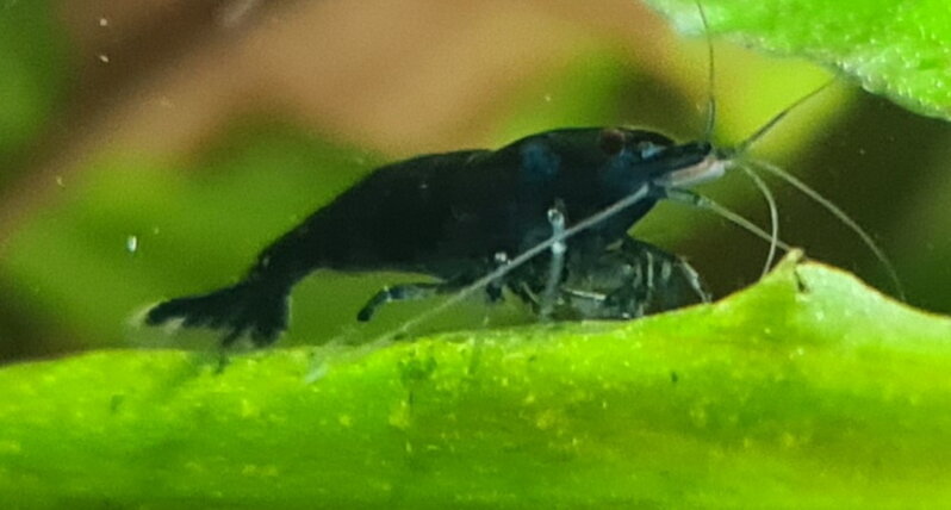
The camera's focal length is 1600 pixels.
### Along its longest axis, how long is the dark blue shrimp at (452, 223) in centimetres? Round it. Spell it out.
two centimetres

